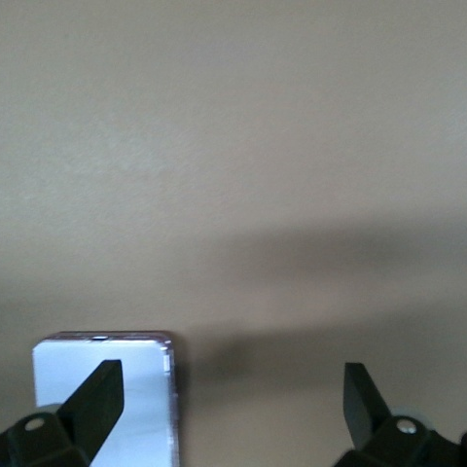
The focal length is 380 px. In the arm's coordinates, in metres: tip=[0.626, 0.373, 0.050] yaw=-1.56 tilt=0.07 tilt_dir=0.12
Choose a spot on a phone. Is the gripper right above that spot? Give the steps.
Phone: pixel (141, 440)
Going straight down, the gripper lands at: (243, 332)
Gap right in the image ~ -0.058 m
Gap up in the image ~ -0.055 m
Image right, in the arm's axes = (cos(yaw), sin(yaw)) = (cos(-1.56), sin(-1.56)) = (0.011, -1.000)
Image up, in the arm's axes = (-sin(yaw), cos(yaw)) = (1.000, 0.011)
Move = gap right * image right + gap up * image up = -0.058 * (0.011, -1.000) + (-0.055) * (1.000, 0.011) = (-0.056, 0.057) m
New position = tip + move = (0.626, 0.373) + (-0.056, 0.057) = (0.570, 0.430) m
Distance to move = sqrt((-0.056)**2 + 0.057**2) = 0.080 m
Lined up (within 0.02 m)? 0.080 >= 0.02, so no
